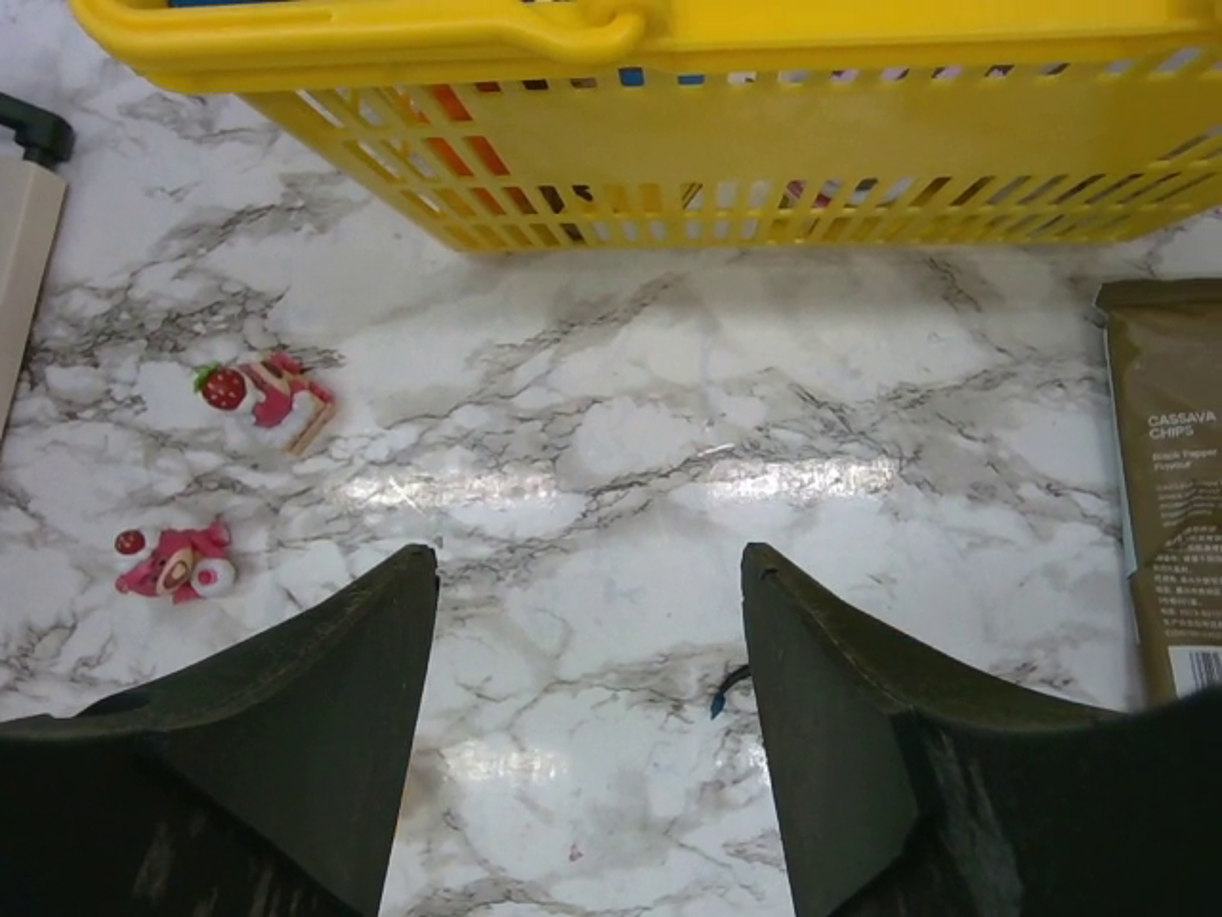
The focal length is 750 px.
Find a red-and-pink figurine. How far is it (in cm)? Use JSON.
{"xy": [277, 402], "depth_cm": 39.0}
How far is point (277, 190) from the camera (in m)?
0.448
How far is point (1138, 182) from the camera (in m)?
0.308
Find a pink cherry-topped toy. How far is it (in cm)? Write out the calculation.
Pixel: (184, 564)
Edges: (129, 568), (227, 558)
Apparent size = sqrt((227 - 129)**2 + (568 - 558)**2) = 99 px
Real size ~ 4.9 cm
Depth = focal length * real size / apparent size = 750 * 4.9 / 99 = 37.1 cm
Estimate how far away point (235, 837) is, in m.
0.071
